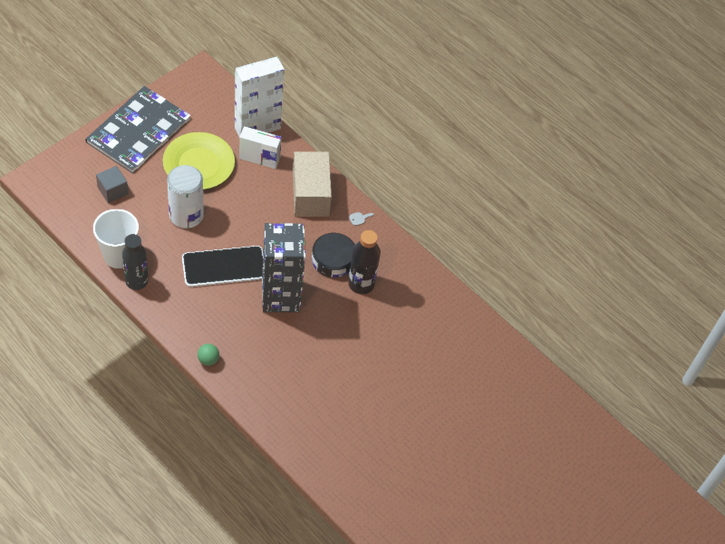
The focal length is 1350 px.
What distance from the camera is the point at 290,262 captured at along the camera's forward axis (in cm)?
237.0

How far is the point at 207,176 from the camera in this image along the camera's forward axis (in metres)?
2.661

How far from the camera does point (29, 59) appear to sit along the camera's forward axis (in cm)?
374.0

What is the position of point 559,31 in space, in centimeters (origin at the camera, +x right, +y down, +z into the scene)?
(58.1, -70.9, 397.4)

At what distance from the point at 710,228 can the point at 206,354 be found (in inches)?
68.83

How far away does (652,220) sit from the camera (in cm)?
363.1

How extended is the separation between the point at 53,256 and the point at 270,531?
0.917 metres

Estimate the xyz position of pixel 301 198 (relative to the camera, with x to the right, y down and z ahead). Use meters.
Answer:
(-0.117, -0.141, 2.580)

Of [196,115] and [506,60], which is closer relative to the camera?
[196,115]

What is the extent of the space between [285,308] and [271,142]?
34.9cm

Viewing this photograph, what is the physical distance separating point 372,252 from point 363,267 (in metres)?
0.038

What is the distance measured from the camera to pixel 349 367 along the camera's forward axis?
8.083ft

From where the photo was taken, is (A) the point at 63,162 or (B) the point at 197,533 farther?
(B) the point at 197,533

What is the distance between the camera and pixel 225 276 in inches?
99.80

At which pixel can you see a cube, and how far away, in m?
(111, 184), 2.581 m

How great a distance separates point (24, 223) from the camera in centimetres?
344.9

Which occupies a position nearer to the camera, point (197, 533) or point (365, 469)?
point (365, 469)

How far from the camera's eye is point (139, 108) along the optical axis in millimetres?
2726

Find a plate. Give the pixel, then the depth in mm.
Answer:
(201,157), 2685 mm
